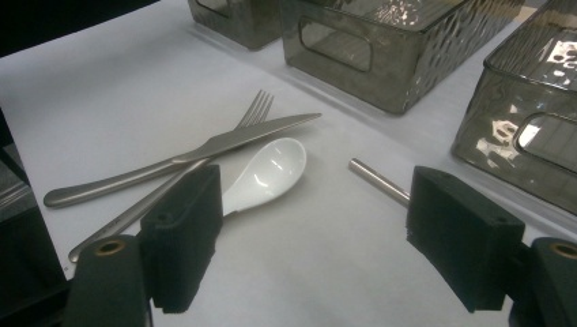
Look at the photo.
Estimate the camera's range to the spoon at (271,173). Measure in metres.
0.216 m or so.
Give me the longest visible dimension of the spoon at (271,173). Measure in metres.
0.070 m end to end.
